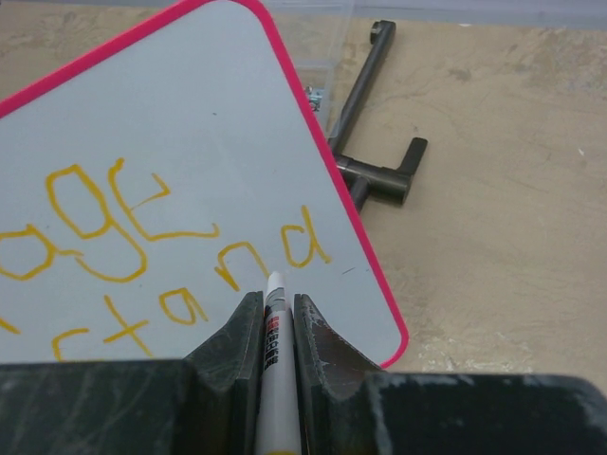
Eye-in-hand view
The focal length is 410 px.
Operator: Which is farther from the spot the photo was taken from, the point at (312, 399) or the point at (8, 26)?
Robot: point at (8, 26)
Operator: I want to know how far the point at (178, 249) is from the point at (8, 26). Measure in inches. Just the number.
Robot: 24.2
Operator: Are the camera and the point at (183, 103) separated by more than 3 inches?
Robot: yep
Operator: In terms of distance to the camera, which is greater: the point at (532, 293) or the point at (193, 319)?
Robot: point at (532, 293)
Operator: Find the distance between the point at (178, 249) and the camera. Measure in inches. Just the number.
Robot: 9.2
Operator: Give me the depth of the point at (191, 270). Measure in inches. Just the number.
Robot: 9.5
